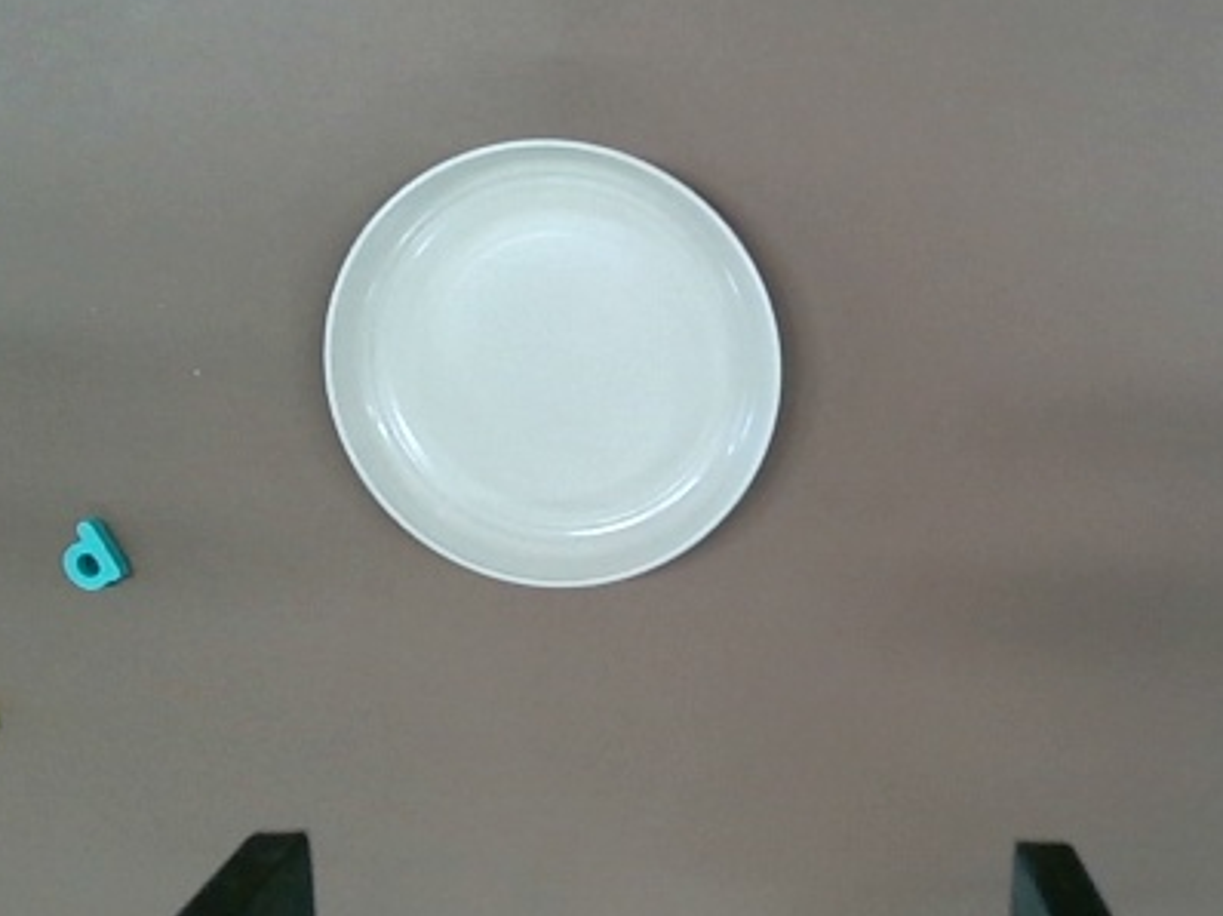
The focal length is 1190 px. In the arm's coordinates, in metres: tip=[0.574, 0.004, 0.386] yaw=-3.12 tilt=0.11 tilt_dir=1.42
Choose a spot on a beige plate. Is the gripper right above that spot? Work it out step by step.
Beige plate: pixel (554, 361)
Where the gripper would land: (733, 382)
Gap right in the picture ≈ -0.081 m
Gap up in the picture ≈ 0.010 m
Picture right, in the arm's axes = (cos(yaw), sin(yaw)) = (cos(-3.12), sin(-3.12)) = (-1.000, -0.022)
Picture up, in the arm's axes = (-sin(yaw), cos(yaw)) = (0.022, -1.000)
Move = gap right × picture right + gap up × picture up = -0.081 × (-1.000, -0.022) + 0.010 × (0.022, -1.000) = (0.081, -0.008) m
Target = tip + move = (0.574, 0.004) + (0.081, -0.008) = (0.655, -0.004) m
Length of the move = √(0.081² + (-0.008)²) = 0.081 m
Lined up (within 0.02 m)? 0.081 ≥ 0.02, so no
